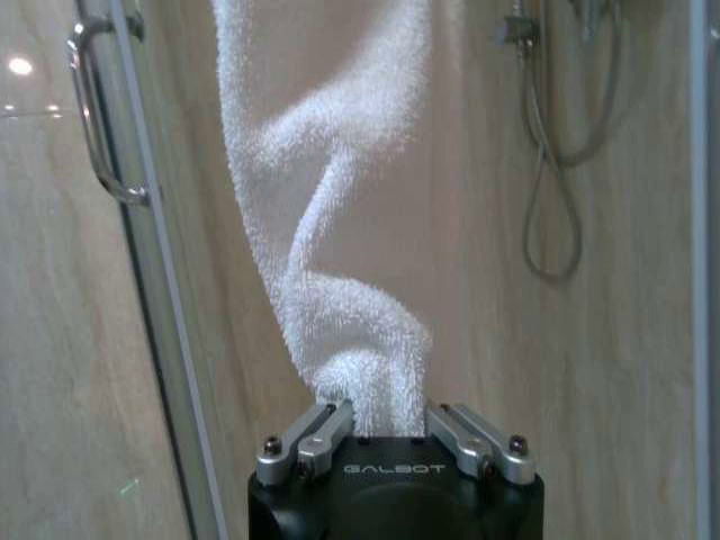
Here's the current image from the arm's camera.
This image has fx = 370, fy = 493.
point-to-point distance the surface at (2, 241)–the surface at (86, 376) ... 0.242 m
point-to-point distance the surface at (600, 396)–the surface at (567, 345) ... 0.105 m
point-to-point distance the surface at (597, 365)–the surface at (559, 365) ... 0.091 m
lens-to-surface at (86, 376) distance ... 0.763 m
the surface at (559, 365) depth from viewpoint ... 0.899 m
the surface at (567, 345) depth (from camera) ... 0.876 m
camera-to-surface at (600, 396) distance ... 0.827 m
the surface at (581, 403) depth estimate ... 0.866 m
